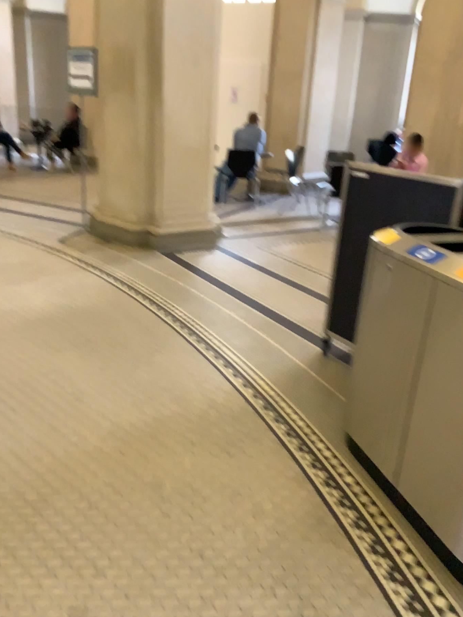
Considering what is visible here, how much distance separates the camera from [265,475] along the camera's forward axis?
2.35m

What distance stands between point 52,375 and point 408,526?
1952mm

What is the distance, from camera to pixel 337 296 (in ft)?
10.9

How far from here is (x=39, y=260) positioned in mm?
4949

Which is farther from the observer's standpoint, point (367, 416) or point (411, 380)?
point (367, 416)

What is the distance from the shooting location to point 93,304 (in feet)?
13.3

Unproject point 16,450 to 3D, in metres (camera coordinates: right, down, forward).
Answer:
(-0.93, 0.61, 2.39)

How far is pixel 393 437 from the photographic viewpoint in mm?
2164

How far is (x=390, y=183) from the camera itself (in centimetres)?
284

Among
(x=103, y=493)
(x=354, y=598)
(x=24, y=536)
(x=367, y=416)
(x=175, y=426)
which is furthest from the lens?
(x=175, y=426)

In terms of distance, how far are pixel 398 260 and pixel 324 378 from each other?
1.36 metres

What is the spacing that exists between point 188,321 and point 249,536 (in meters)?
2.04

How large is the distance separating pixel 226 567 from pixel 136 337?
1945mm

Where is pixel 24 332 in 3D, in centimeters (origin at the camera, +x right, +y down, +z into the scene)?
(-132, 15, 351)

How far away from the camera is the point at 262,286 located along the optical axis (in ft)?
15.3

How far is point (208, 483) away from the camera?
2277 millimetres

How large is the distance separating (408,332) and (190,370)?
5.00 feet

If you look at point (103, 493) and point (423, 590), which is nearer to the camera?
point (423, 590)

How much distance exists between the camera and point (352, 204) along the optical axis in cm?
306

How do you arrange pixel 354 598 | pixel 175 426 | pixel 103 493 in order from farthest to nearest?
pixel 175 426
pixel 103 493
pixel 354 598

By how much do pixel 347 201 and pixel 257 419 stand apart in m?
1.32

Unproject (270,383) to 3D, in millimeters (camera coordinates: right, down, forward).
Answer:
(220, 425, 3124)
